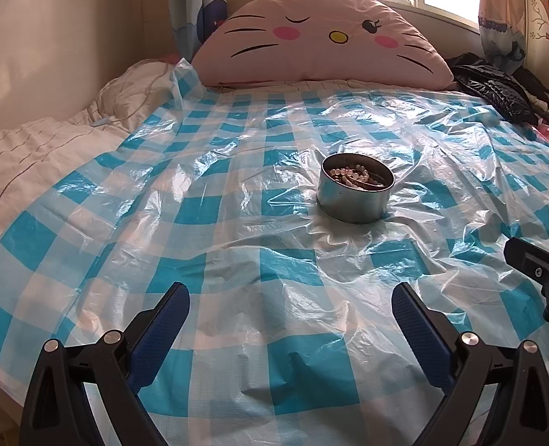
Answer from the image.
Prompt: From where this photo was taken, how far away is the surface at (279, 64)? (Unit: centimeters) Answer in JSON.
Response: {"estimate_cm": 80.6}

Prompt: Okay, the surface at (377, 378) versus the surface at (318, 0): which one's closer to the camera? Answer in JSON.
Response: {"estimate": "surface at (377, 378)"}

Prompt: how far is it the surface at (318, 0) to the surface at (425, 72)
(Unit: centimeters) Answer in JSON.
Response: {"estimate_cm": 52.5}

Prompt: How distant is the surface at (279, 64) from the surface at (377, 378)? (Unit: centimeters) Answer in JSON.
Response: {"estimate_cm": 96.9}

